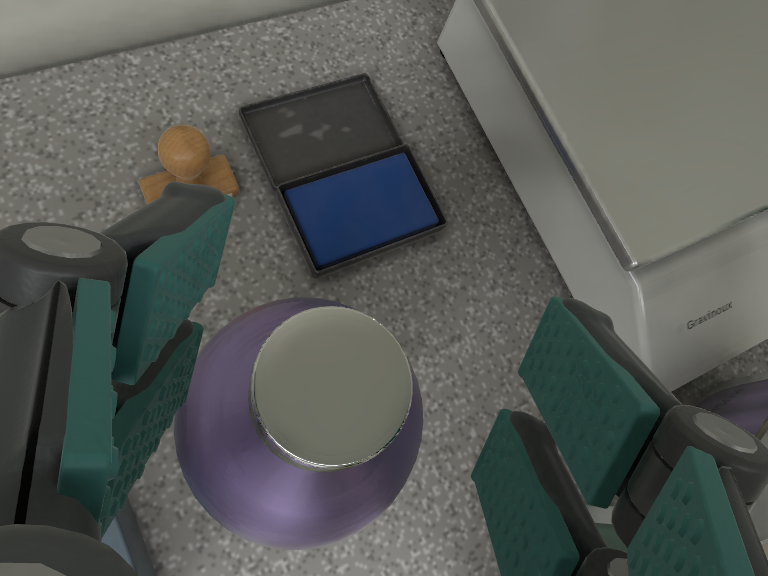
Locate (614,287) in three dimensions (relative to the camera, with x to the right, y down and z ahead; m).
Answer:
(0.158, 0.000, 0.425)

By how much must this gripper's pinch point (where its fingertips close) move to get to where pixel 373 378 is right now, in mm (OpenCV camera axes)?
(2, 5, 31)

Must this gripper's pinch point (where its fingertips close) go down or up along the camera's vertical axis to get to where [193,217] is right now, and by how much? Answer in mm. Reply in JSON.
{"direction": "up", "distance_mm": 31}

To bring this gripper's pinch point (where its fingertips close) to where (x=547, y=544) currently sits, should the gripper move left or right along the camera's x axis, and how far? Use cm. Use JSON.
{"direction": "right", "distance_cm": 3.3}

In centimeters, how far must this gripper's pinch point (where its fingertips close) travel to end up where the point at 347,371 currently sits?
3.0

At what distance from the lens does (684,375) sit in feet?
1.446

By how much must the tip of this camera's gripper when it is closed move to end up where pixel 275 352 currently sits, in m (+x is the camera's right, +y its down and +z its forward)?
(-0.023, -0.002, 0.027)

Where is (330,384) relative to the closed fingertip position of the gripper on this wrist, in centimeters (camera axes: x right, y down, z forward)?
(-0.9, 0.6, 2.8)

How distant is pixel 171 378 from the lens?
0.393ft

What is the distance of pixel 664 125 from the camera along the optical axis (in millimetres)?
425

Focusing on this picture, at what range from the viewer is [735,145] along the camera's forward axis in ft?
1.424

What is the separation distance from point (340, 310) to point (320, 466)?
0.039 metres

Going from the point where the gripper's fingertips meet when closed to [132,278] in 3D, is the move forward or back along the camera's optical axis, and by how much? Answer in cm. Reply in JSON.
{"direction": "back", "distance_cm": 4.2}

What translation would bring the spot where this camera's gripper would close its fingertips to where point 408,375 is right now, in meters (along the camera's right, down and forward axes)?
(0.011, 0.004, 0.033)

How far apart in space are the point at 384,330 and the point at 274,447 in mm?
40

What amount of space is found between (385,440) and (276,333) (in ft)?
0.125

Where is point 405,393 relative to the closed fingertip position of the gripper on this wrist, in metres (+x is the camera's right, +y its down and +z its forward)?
(0.010, 0.008, 0.032)

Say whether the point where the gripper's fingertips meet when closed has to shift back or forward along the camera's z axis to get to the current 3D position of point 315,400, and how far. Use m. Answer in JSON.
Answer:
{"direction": "forward", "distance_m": 0.026}

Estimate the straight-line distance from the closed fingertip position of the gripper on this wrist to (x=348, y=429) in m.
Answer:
0.031

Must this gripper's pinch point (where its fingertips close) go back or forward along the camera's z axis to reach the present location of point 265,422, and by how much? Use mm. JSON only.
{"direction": "forward", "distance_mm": 22}
